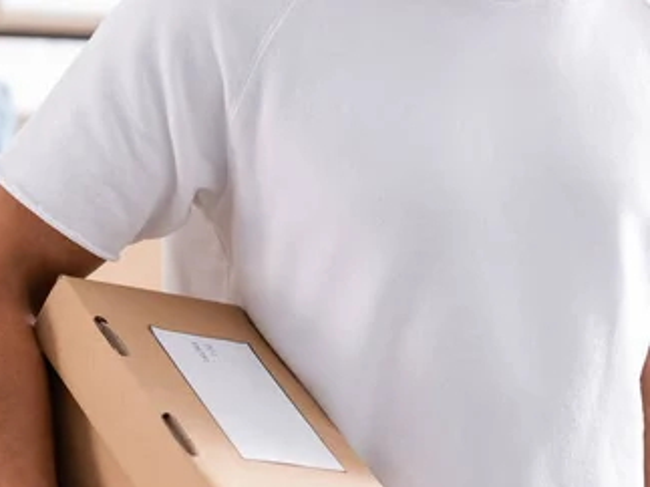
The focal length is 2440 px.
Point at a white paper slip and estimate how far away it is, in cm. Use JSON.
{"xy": [246, 401], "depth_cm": 177.9}
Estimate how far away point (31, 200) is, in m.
1.82
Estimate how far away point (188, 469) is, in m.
1.69
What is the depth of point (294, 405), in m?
1.80
